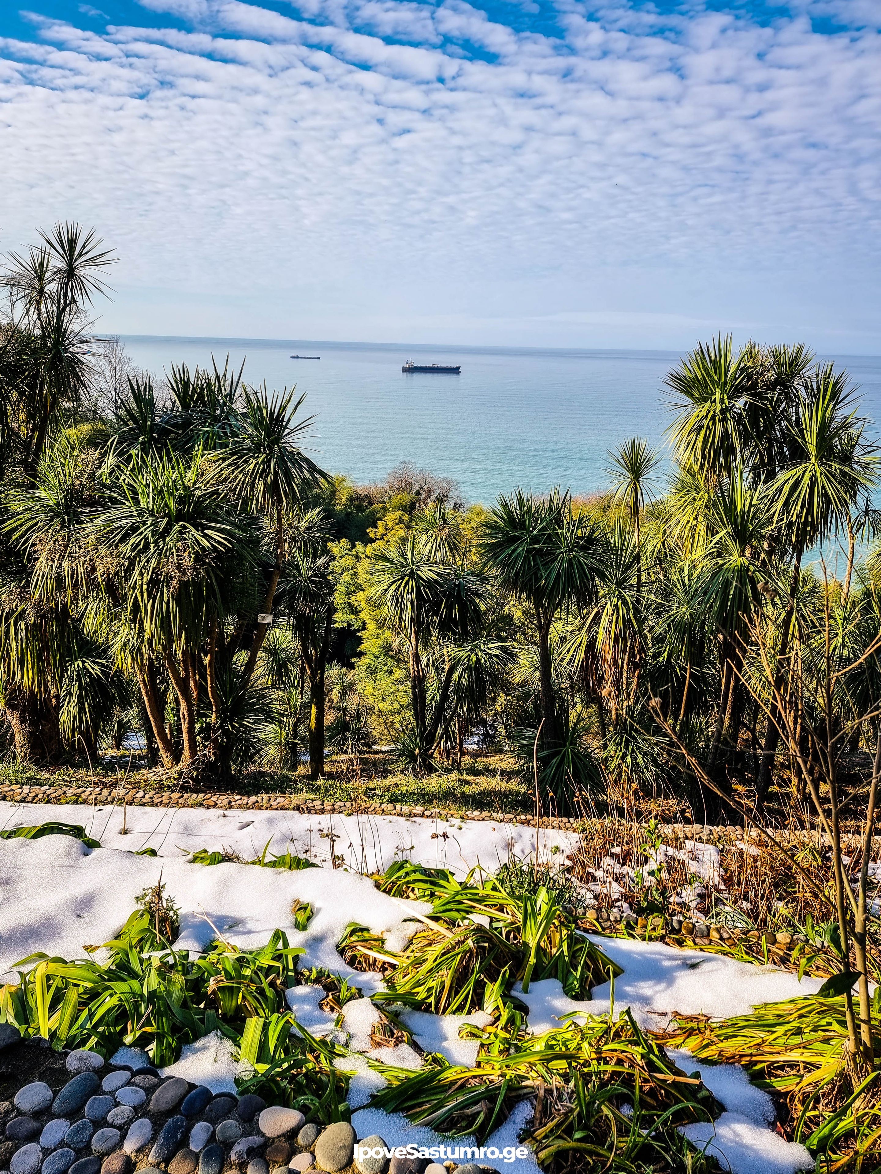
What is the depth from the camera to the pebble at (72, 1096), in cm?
213.3
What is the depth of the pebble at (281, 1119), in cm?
205.7
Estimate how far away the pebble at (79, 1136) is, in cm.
200.8
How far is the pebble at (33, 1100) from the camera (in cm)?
210.9
